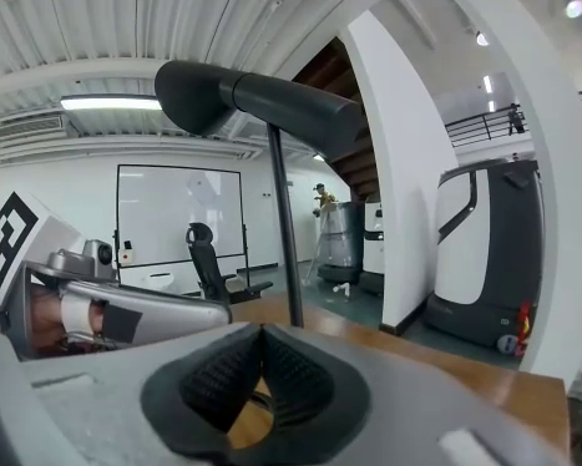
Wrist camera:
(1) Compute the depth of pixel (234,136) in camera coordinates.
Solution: 2.71 meters
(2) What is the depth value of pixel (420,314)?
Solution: 1.34 meters
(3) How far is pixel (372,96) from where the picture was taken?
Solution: 1.06 meters
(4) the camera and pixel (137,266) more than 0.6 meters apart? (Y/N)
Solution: Y
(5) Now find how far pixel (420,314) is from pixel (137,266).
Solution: 2.37 meters
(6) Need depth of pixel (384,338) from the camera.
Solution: 0.49 meters
